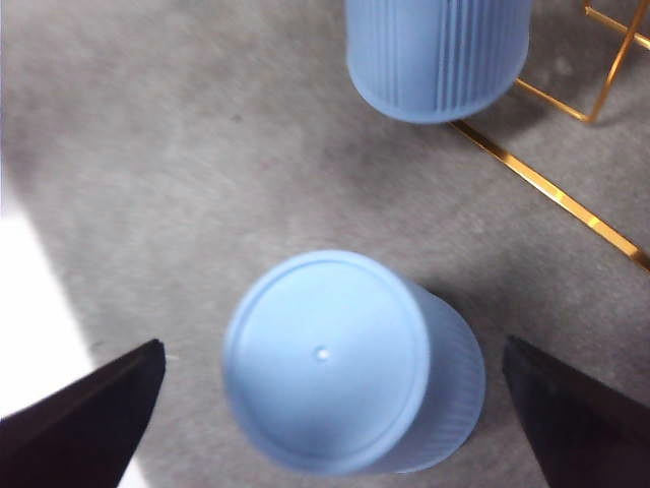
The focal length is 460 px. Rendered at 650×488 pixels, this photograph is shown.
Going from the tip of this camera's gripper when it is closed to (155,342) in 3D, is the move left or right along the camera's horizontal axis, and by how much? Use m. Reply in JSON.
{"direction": "left", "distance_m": 0.048}

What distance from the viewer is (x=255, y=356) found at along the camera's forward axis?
12.4cm

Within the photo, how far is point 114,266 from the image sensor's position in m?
0.279

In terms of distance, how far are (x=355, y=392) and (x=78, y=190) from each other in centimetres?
27.3

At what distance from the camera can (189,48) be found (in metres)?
0.321

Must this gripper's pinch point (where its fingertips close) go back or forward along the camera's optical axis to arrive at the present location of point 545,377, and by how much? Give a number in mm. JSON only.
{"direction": "back", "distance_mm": 23}

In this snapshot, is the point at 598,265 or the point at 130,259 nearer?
the point at 598,265

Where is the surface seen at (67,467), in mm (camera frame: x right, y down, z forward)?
(-50, 42, 86)

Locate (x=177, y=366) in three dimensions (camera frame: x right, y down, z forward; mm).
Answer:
(-83, 66, 246)

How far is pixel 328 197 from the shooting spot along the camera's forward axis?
25.2cm

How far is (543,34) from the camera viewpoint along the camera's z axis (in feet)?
0.810

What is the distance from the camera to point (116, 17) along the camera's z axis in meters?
0.356

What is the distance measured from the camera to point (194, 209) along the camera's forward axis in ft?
0.904

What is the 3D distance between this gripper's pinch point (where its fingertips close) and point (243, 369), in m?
0.026

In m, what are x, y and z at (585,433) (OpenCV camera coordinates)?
(0.048, 0.037, 0.088)

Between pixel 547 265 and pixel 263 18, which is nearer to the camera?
pixel 547 265

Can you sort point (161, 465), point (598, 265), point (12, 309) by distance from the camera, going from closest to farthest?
1. point (598, 265)
2. point (161, 465)
3. point (12, 309)

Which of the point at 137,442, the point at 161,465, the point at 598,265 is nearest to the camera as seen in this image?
the point at 137,442

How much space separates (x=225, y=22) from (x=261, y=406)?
11.19 inches

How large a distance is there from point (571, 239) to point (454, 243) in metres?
0.051

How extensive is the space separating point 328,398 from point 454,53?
0.420 feet

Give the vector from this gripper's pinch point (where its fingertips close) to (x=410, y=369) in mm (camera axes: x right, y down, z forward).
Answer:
(17, 1, -14)

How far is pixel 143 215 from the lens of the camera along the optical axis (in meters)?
0.286

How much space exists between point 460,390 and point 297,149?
0.558 ft

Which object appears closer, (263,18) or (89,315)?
(89,315)

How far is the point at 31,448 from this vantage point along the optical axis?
7.6cm

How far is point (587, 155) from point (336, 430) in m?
0.185
